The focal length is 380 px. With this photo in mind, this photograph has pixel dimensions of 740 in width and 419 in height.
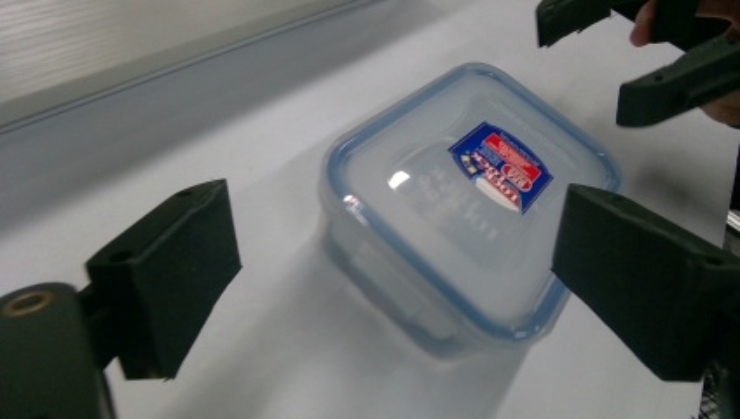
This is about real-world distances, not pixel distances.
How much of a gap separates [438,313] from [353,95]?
15.4cm

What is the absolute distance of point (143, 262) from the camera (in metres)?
0.07

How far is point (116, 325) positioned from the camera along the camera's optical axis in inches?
2.62

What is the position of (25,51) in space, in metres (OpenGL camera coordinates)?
(-0.149, 0.068, -0.162)

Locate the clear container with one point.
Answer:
[454, 217]

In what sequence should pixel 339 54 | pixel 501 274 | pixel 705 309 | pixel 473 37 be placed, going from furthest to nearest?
pixel 473 37 > pixel 339 54 > pixel 501 274 > pixel 705 309

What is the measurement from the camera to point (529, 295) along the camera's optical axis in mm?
120

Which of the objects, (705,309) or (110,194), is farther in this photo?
(110,194)

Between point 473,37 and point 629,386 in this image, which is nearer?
point 629,386

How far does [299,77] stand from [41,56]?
0.12 metres

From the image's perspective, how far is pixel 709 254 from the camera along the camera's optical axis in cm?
6.3

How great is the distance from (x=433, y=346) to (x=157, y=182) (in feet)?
0.45

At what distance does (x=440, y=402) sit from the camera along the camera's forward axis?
5.68 inches

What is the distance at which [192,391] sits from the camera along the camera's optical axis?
12.4 cm

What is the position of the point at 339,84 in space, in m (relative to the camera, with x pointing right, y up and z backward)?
(-0.019, 0.077, -0.232)

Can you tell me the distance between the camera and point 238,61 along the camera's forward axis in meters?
0.22

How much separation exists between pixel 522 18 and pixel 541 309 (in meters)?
0.33

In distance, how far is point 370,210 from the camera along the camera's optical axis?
0.12 meters
